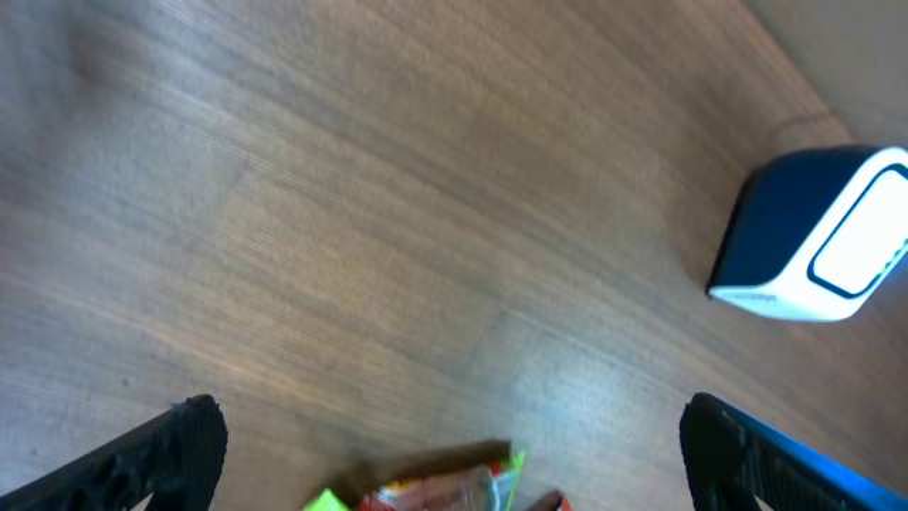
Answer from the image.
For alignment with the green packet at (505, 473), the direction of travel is right.
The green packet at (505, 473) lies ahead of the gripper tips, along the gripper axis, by 4.8 in.
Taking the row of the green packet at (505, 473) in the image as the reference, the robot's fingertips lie above it.
